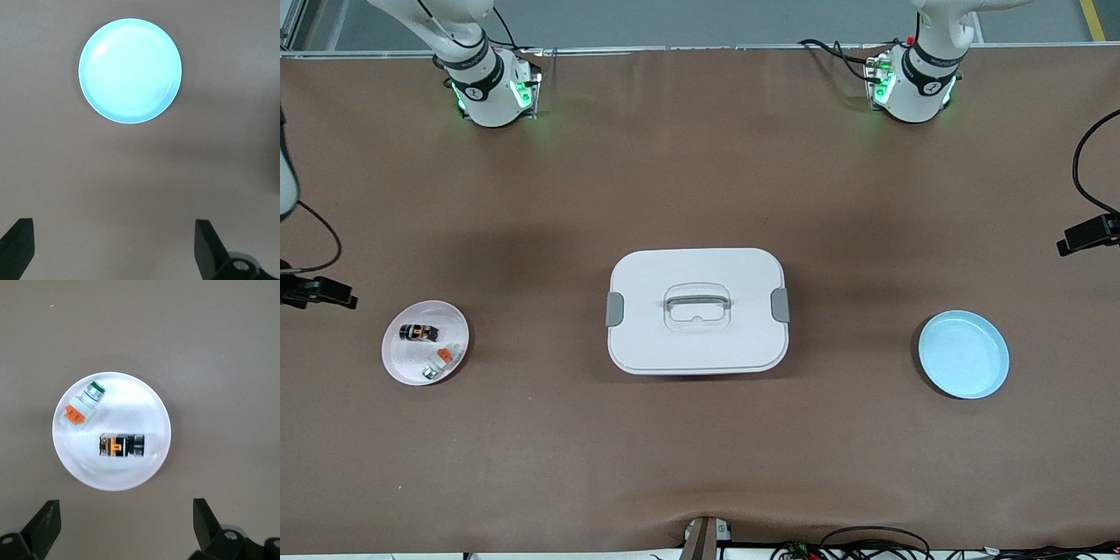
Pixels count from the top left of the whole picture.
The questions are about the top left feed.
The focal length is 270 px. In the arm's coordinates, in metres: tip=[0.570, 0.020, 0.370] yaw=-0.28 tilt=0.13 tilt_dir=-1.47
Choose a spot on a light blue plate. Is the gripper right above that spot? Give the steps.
Light blue plate: at (129, 71)
Spot straight below the gripper: (116, 123)
Error right in the image ~ 0.027 m
Error up in the image ~ 0.098 m
Image right, in the arm's axes = (cos(yaw), sin(yaw)) = (cos(-0.28), sin(-0.28)) = (0.961, -0.276)
Image up, in the arm's axes = (-sin(yaw), cos(yaw)) = (0.276, 0.961)
Move = error right * image right + error up * image up = 0.027 * (0.961, -0.276) + 0.098 * (0.276, 0.961) = (0.053, 0.087) m
Target = tip + move = (0.570, 0.020) + (0.053, 0.087) = (0.623, 0.107) m
Length of the move = sqrt(0.053**2 + 0.087**2) = 0.102 m
Lined up (within 0.02 m)? 0.102 >= 0.02, so no
